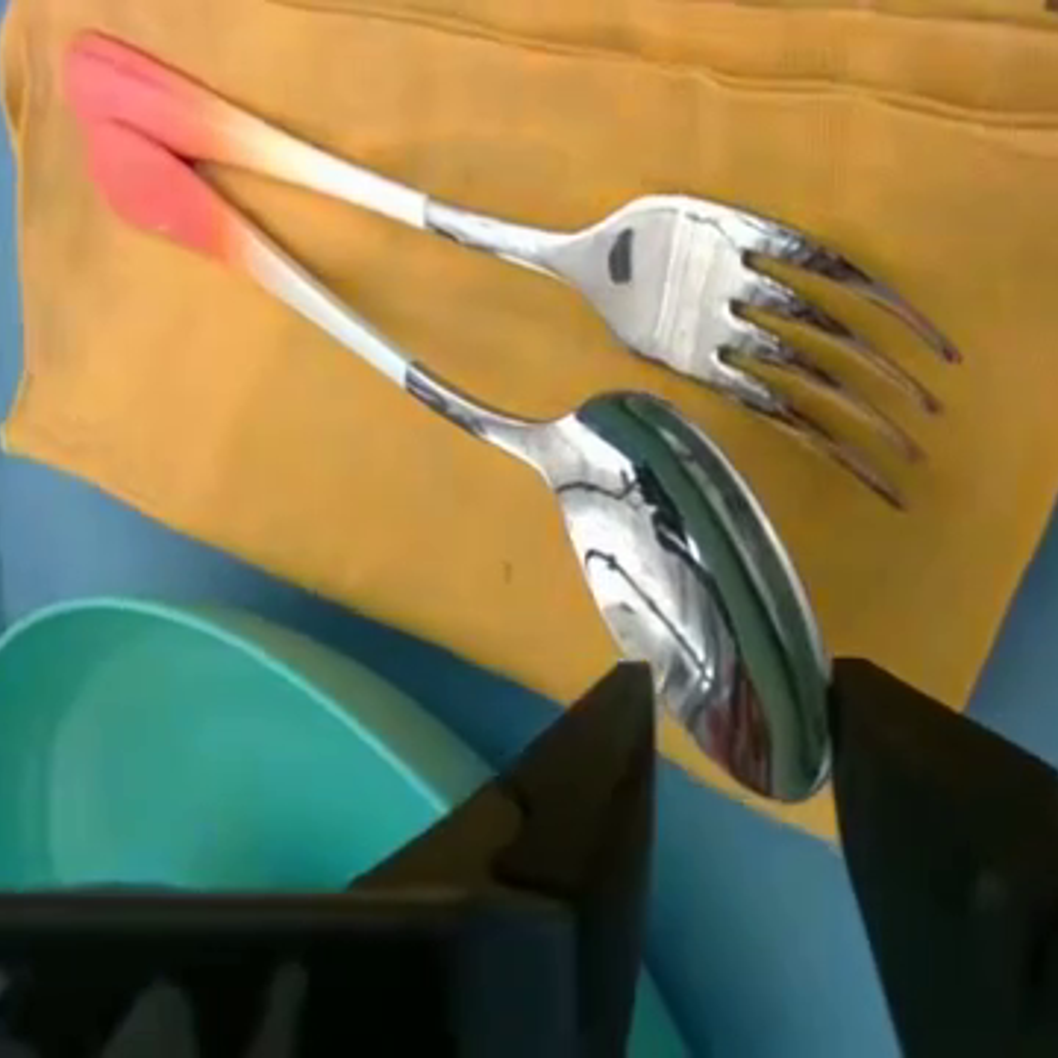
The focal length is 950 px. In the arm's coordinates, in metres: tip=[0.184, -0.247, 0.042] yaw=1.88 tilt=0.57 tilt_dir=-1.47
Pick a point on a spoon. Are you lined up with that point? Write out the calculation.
Spoon: pixel (686, 601)
Spot straight below the gripper: (736, 697)
Offset right in the image ≈ -0.006 m
Offset up in the image ≈ 0.011 m
Image right, in the arm's axes = (cos(yaw), sin(yaw)) = (cos(1.88), sin(1.88)) = (-0.304, 0.953)
Image up, in the arm's axes = (-sin(yaw), cos(yaw)) = (-0.953, -0.304)
Move = offset right × image right + offset up × image up = -0.006 × (-0.304, 0.953) + 0.011 × (-0.953, -0.304) = (-0.009, -0.009) m
Goal = tip + move = (0.184, -0.247) + (-0.009, -0.009) = (0.175, -0.256) m
Length of the move = √((-0.009)² + (-0.009)²) = 0.013 m
Lined up (within 0.02 m)? 0.013 < 0.02, so yes
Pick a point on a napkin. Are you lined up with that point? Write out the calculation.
Napkin: pixel (586, 327)
Spot straight below the gripper: (736, 697)
Offset right in the image ≈ -0.042 m
Offset up in the image ≈ 0.041 m
Image right, in the arm's axes = (cos(yaw), sin(yaw)) = (cos(1.88), sin(1.88)) = (-0.304, 0.953)
Image up, in the arm's axes = (-sin(yaw), cos(yaw)) = (-0.953, -0.304)
Move = offset right × image right + offset up × image up = -0.042 × (-0.304, 0.953) + 0.041 × (-0.953, -0.304) = (-0.026, -0.052) m
Goal = tip + move = (0.184, -0.247) + (-0.026, -0.052) = (0.158, -0.299) m
Length of the move = √((-0.026)² + (-0.052)²) = 0.058 m
Lined up (within 0.02 m)? 0.058 ≥ 0.02, so no
